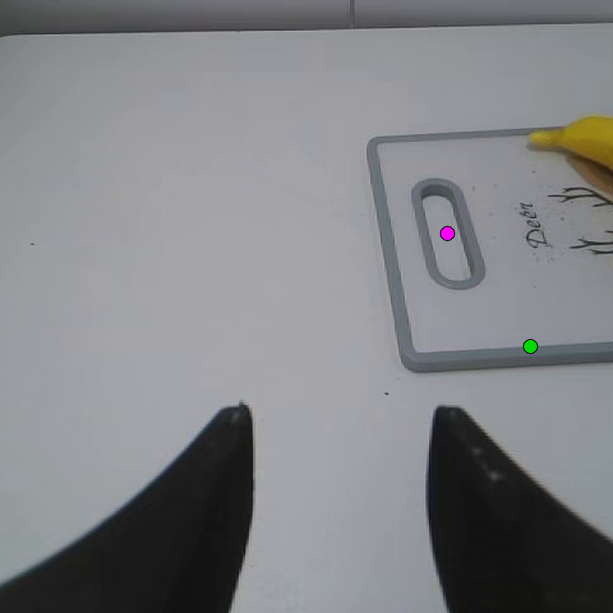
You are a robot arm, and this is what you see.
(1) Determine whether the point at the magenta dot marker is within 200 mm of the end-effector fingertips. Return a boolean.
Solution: false
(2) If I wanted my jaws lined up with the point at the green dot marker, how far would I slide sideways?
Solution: right 123 mm
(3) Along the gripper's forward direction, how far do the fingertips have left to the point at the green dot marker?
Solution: 258 mm
